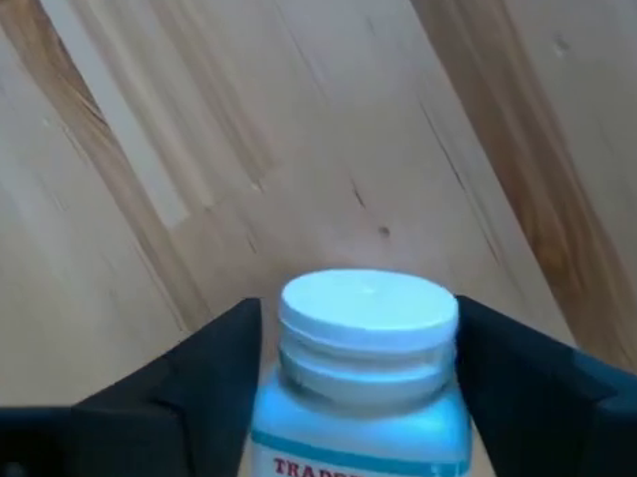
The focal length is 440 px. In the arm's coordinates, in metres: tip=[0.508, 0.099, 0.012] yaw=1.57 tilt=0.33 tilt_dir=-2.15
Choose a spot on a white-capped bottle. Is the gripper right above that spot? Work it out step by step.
White-capped bottle: at (368, 355)
Going straight down, the gripper lands at: (362, 313)
Gap right in the picture: about 0.006 m
Gap up in the picture: about 0.001 m
Picture right, in the arm's axes = (cos(yaw), sin(yaw)) = (cos(1.57), sin(1.57)) = (0.001, 1.000)
Picture up, in the arm's axes = (-sin(yaw), cos(yaw)) = (-1.000, 0.001)
Move = gap right * picture right + gap up * picture up = 0.006 * (0.001, 1.000) + 0.001 * (-1.000, 0.001) = (-0.001, 0.006) m
Goal = tip + move = (0.508, 0.099) + (-0.001, 0.006) = (0.507, 0.105) m
Length of the move = sqrt((-0.001)^2 + 0.006^2) = 0.006 m
Lined up (within 0.02 m)? 0.006 < 0.02, so yes
